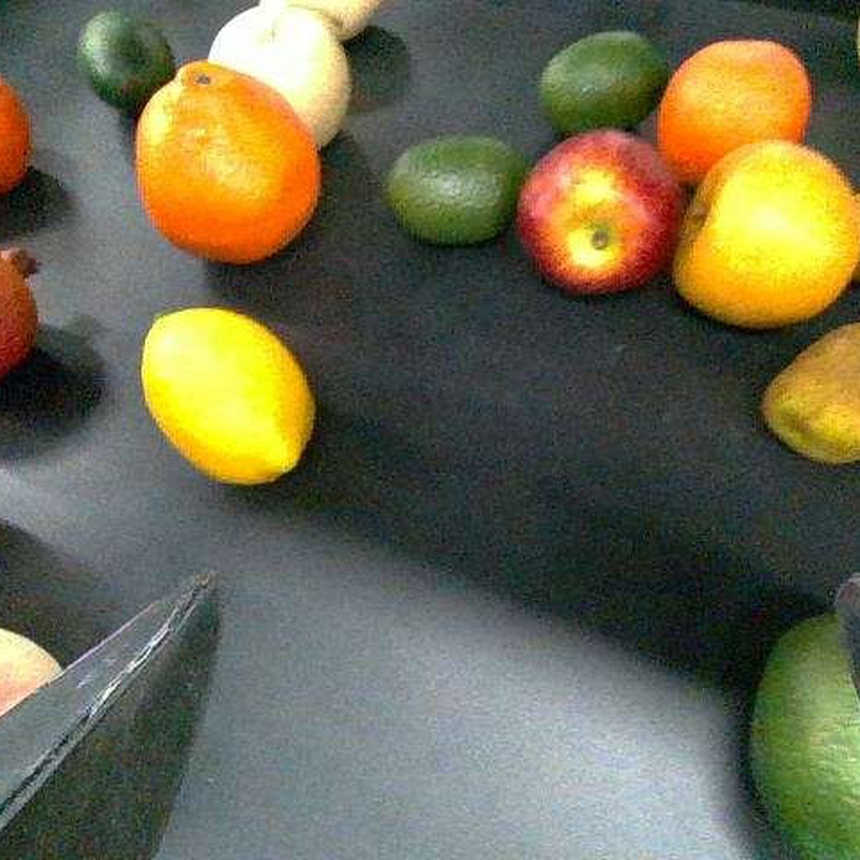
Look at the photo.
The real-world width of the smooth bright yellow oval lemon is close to 8.6 centimetres.
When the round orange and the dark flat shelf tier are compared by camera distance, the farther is the round orange.
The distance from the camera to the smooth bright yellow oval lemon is 28.7 centimetres.
